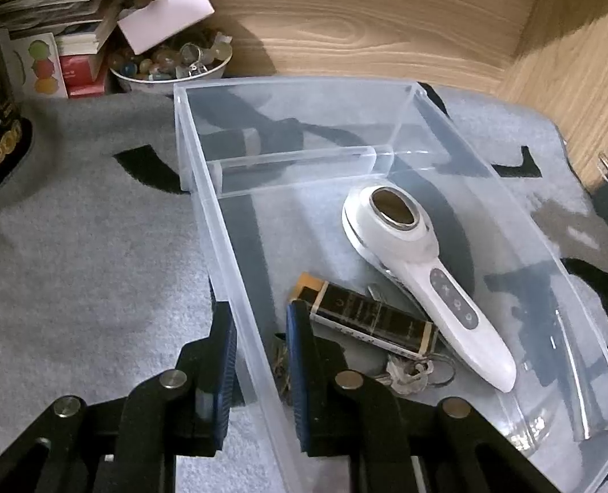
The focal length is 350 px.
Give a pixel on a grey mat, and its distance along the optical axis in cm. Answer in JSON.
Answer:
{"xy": [82, 267], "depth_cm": 16.8}

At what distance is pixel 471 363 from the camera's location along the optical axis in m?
0.170

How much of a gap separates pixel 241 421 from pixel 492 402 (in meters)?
0.144

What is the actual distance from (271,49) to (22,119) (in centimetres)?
25.8

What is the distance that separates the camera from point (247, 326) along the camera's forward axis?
10.1cm

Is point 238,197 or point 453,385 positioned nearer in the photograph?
point 453,385

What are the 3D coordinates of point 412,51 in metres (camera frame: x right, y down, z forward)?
(0.140, -0.235, 0.370)

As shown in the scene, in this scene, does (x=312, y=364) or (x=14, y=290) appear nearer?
(x=312, y=364)

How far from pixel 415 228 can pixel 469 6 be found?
13.70 inches

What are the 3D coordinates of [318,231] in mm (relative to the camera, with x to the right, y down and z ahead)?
(9, -9, 218)

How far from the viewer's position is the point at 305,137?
217mm

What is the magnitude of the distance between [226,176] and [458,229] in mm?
153

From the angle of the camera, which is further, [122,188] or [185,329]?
[122,188]

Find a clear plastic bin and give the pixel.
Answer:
[322, 107]

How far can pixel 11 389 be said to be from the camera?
120 millimetres

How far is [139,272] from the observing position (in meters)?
0.176

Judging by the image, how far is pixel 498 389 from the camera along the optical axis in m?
0.168

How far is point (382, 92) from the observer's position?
20.7 centimetres

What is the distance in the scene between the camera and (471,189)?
0.194 meters
